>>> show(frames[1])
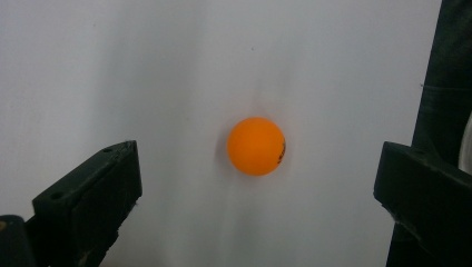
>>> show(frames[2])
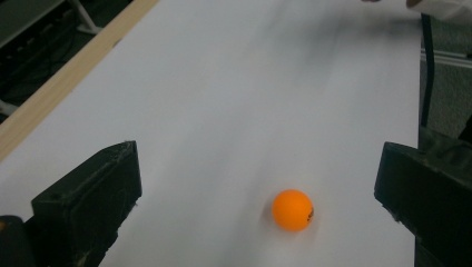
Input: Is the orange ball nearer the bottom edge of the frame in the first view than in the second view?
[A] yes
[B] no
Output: B
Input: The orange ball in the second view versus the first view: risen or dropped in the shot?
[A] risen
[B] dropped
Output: B
